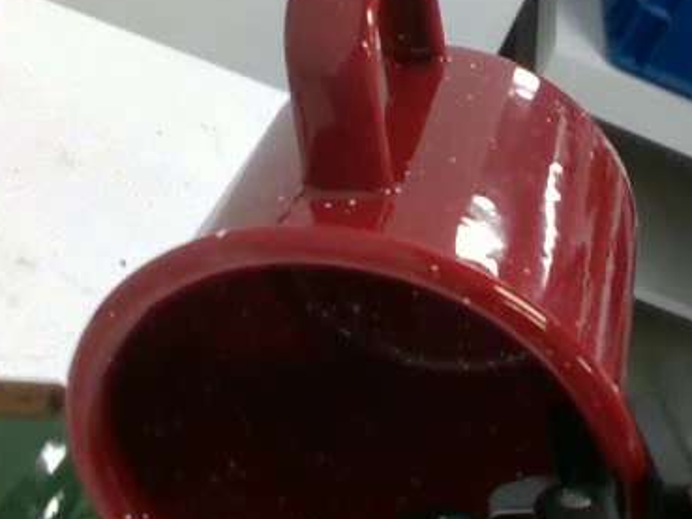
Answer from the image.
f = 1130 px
Along the camera's viewing axis, the spot at (526, 409) is 23.1 cm out.
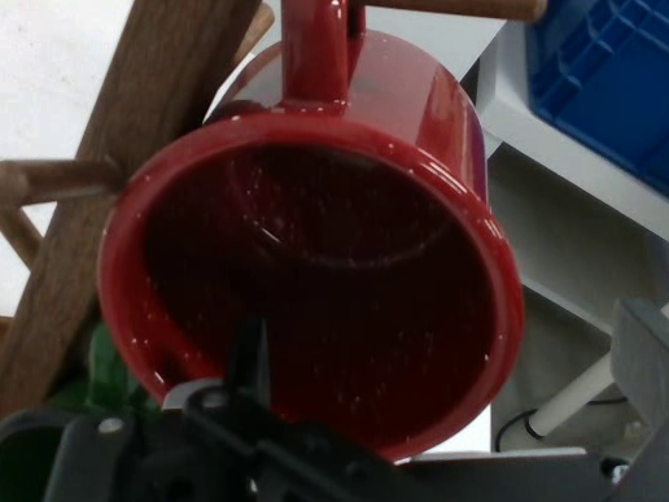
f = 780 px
Along the camera's viewing axis, the spot at (320, 487) is 10.7 cm out.
